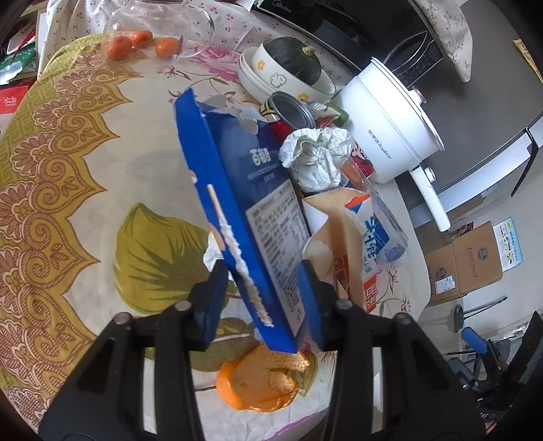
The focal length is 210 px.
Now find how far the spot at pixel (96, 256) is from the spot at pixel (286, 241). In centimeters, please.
13.8 cm
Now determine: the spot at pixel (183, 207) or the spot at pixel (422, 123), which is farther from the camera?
the spot at pixel (422, 123)
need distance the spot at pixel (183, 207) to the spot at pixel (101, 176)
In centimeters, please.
8.3 cm
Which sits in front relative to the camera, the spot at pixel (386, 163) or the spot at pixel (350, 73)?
the spot at pixel (386, 163)
